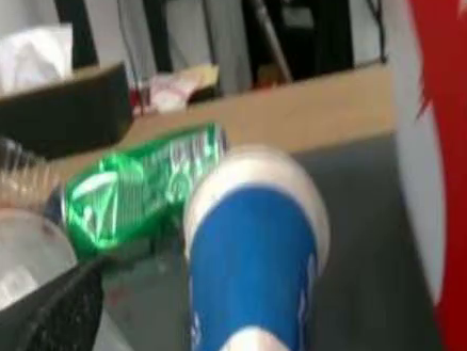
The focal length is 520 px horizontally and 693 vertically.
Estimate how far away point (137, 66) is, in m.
1.349
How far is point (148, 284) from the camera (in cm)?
42.2
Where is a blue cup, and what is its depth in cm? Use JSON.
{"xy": [250, 284], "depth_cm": 25.8}
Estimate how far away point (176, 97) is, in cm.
127.7
